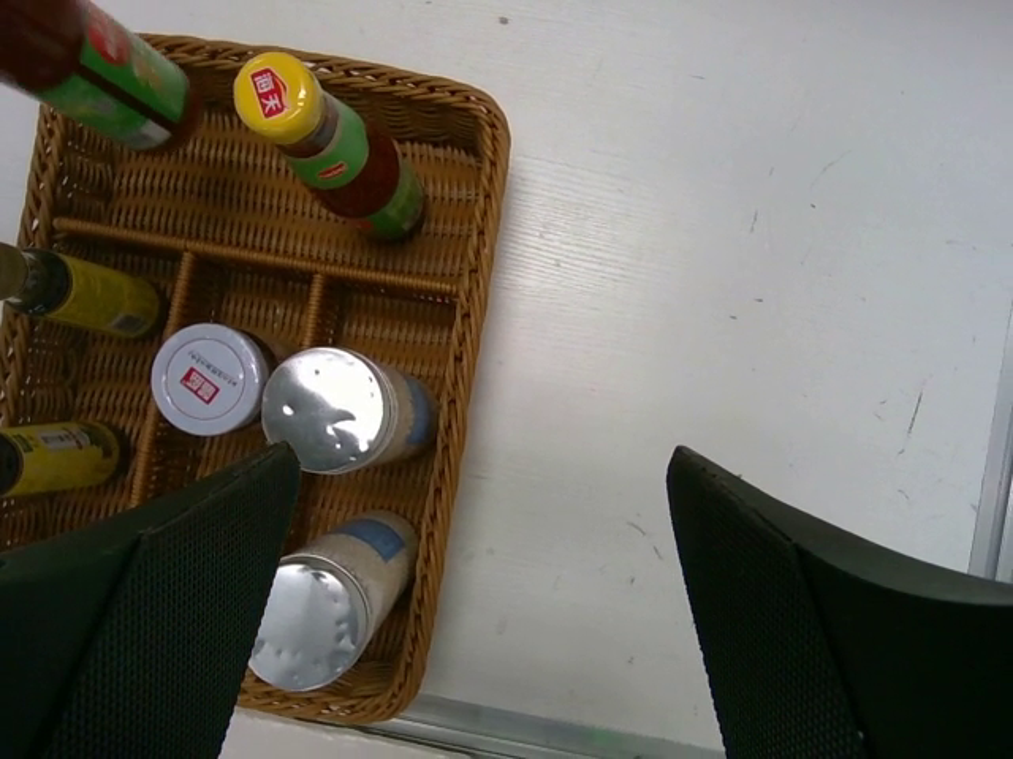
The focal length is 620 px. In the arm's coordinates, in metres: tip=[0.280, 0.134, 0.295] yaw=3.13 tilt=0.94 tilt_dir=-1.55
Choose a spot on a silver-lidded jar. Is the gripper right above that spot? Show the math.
Silver-lidded jar: at (350, 411)
Where the gripper would land: (511, 432)
Gap right in the image: about -0.067 m
Gap up in the image: about 0.011 m
Image right, in the arm's axes = (cos(yaw), sin(yaw)) = (cos(3.13), sin(3.13)) = (-1.000, 0.012)
Image up, in the arm's axes = (-sin(yaw), cos(yaw)) = (-0.012, -1.000)
Move = gap right * image right + gap up * image up = -0.067 * (-1.000, 0.012) + 0.011 * (-0.012, -1.000) = (0.067, -0.012) m
Target = tip + move = (0.280, 0.134) + (0.067, -0.012) = (0.347, 0.122) m
Length of the move = sqrt(0.067^2 + (-0.012)^2) = 0.068 m
Lined up (within 0.02 m)? 0.068 >= 0.02, so no
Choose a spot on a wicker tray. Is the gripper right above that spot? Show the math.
Wicker tray: at (209, 220)
Where the gripper would land: (511, 432)
Gap right in the image: about -0.215 m
Gap up in the image: about 0.147 m
Image right, in the arm's axes = (cos(yaw), sin(yaw)) = (cos(3.13), sin(3.13)) = (-1.000, 0.012)
Image up, in the arm's axes = (-sin(yaw), cos(yaw)) = (-0.012, -1.000)
Move = gap right * image right + gap up * image up = -0.215 * (-1.000, 0.012) + 0.147 * (-0.012, -1.000) = (0.213, -0.150) m
Target = tip + move = (0.280, 0.134) + (0.213, -0.150) = (0.493, -0.016) m
Length of the move = sqrt(0.213^2 + (-0.150)^2) = 0.261 m
Lined up (within 0.02 m)? 0.261 >= 0.02, so no
